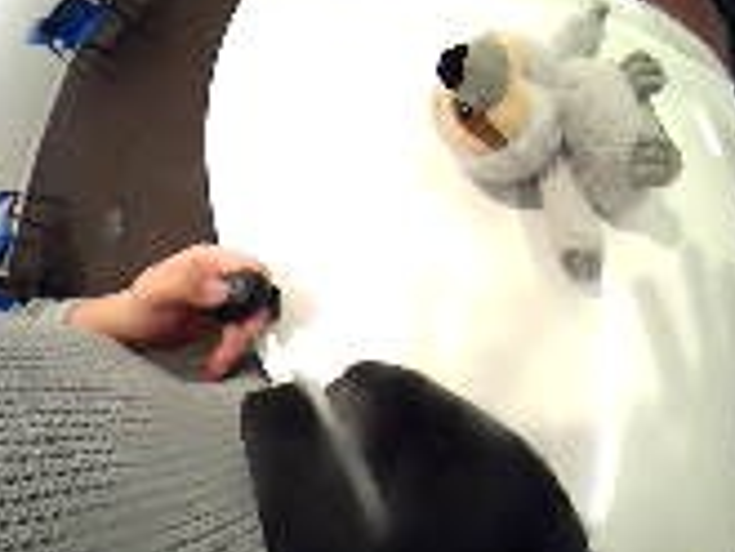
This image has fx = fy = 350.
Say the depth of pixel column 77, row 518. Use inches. 2.3
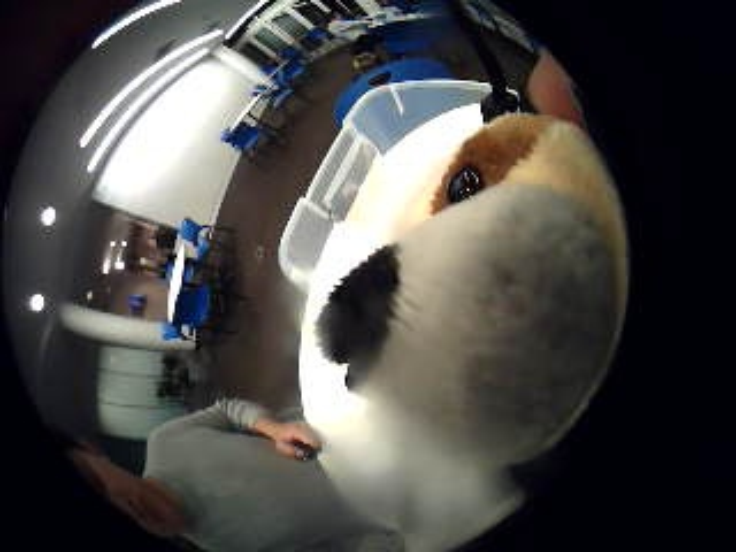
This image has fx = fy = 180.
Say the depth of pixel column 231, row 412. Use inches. 14.2
